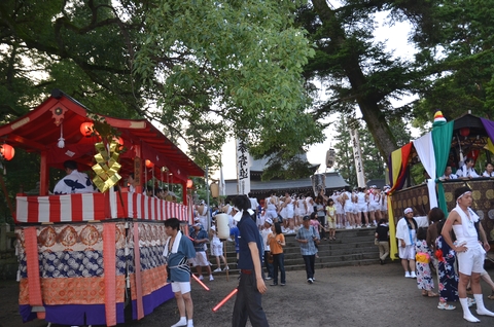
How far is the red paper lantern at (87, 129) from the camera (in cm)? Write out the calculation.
Edges: (86, 121), (86, 136)
Real span ≈ 25.9 cm
Apparent span = 136 − 121 = 15 px
Focal length ≈ 430 px
Distance = focal length × real span / apparent span = 430 × 25.9 / 15 = 742.5 cm
